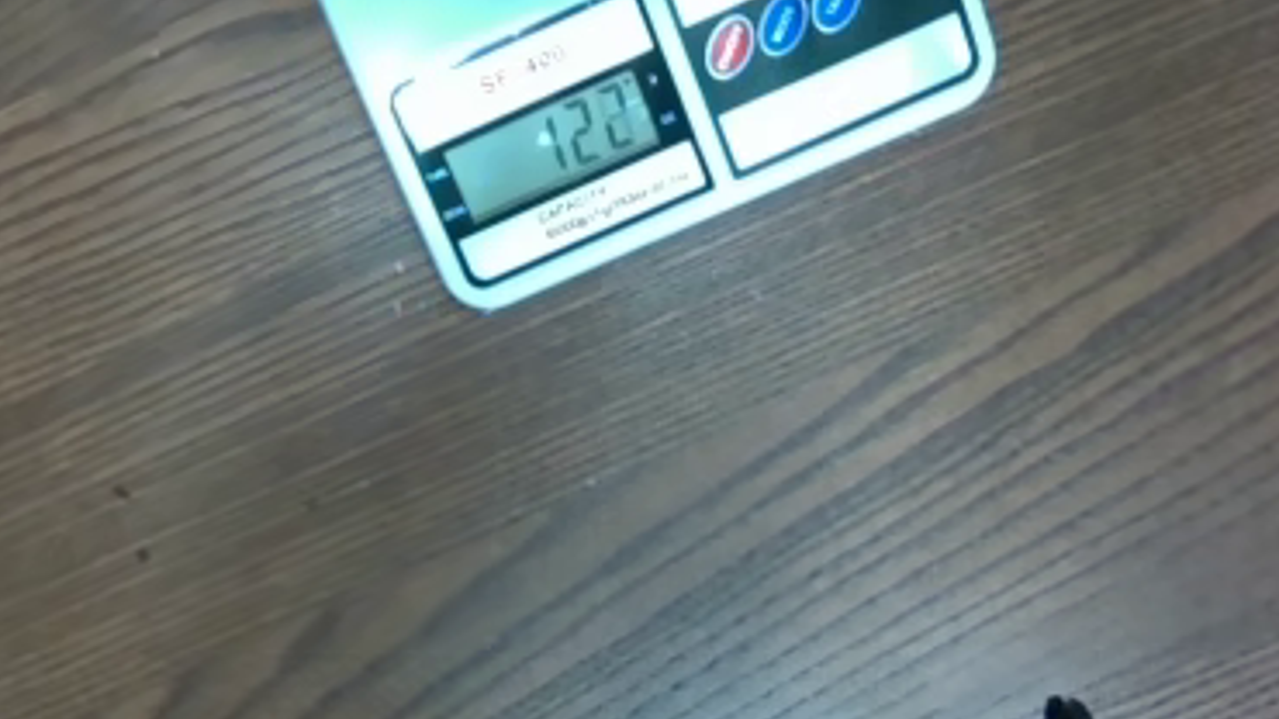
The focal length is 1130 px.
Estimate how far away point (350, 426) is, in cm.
31.7
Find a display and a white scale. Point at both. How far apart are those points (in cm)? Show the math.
Display: pixel (585, 129), depth ≈ 28.8 cm
White scale: pixel (648, 36), depth ≈ 28.2 cm
Offset across the image ≈ 2.7 cm
Depth offset = 28.8 − 28.2 = 0.6 cm
Distance = √(offset across the image² + depth offset²) = √(2.7² + 0.6²) = 2.8 cm
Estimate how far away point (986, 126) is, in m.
0.301
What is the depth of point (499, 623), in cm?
32.3
